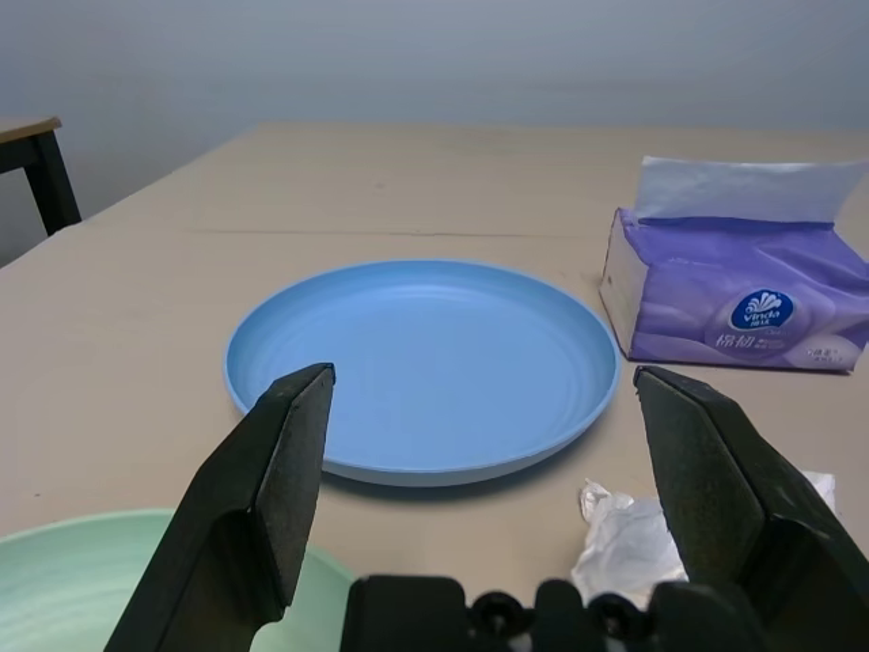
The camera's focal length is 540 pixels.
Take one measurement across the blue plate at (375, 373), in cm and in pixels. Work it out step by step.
Real size ≈ 17.6 cm
Endpoints: (226, 373), (618, 373)
Size in pixels = 618 - 226 = 392 px
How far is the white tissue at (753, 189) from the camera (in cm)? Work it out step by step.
Real size ≈ 10.4 cm
Endpoints: (639, 187), (850, 191)
Size in pixels = √((850 - 639)² + (191 - 187)²) = 211 px
Distance from the camera = focal length × real size / size in pixels = 540 × 10.4 / 211 = 26.6 cm
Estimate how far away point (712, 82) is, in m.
1.262
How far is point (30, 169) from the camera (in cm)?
104.5
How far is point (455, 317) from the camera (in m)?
0.317
